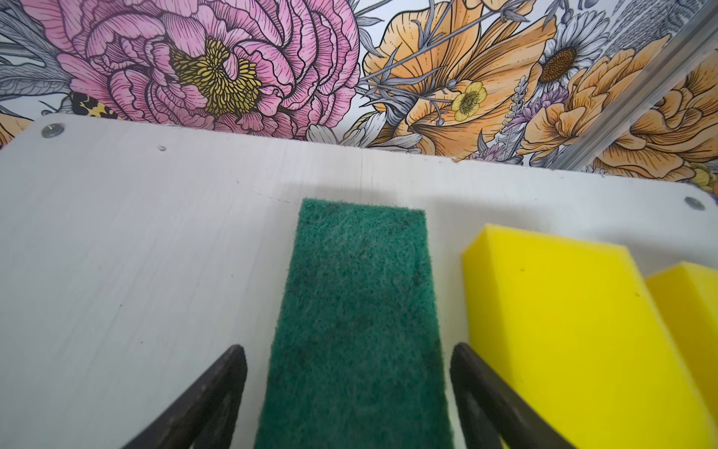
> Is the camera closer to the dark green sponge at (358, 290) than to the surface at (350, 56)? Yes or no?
Yes.
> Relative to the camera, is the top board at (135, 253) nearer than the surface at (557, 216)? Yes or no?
Yes.
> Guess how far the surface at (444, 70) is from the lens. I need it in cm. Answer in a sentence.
The distance from the camera to the surface at (444, 70) is 37.1 centimetres.
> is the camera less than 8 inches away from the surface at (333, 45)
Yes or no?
No.
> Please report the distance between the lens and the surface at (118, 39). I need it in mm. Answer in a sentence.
Seen from the camera, the surface at (118, 39) lies at a depth of 267 millimetres.
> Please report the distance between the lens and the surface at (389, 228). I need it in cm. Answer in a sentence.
The z-distance from the camera to the surface at (389, 228) is 13.1 centimetres.
